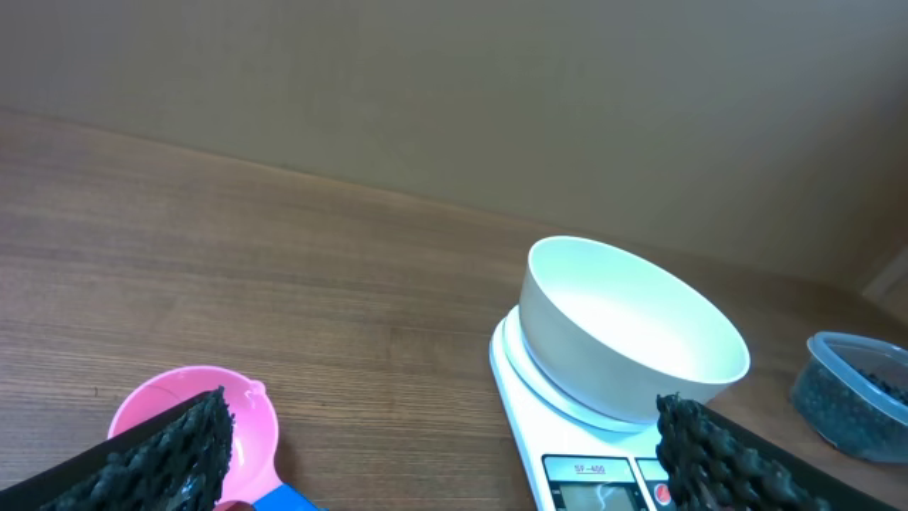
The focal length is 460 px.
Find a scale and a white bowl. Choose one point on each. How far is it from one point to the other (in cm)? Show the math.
Scale: at (588, 453), depth ≈ 30.2 cm
White bowl: at (632, 339), depth ≈ 39.9 cm
Gap across the image ≈ 8.8 cm
Depth gap = 39.9 - 30.2 = 9.7 cm
Total distance = √(gap across the image² + depth gap²) = √(8.8² + 9.7²) = 13.1 cm
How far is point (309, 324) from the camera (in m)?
0.36
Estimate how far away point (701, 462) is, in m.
0.08
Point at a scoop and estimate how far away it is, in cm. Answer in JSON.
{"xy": [253, 484], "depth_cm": 21.8}
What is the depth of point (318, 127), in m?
0.56
